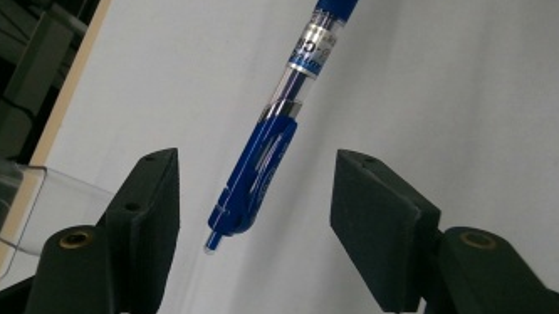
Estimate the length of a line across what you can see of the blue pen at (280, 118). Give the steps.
True span ≈ 1.2 cm
Edge pixels: (264, 111), (296, 126)
Span in the image = √((296 − 264)² + (126 − 111)²) = 35 px
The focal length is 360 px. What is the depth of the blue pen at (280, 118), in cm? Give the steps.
Depth = focal length × true span ÷ span in the image = 360 × 1.2 ÷ 35 = 12.3 cm
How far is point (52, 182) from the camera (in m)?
0.18
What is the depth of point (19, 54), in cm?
157.7
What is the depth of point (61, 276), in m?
0.06
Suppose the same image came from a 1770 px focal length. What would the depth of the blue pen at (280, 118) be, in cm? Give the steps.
Depth = focal length × true span ÷ span in the image = 1770 × 1.2 ÷ 35 = 60.7 cm
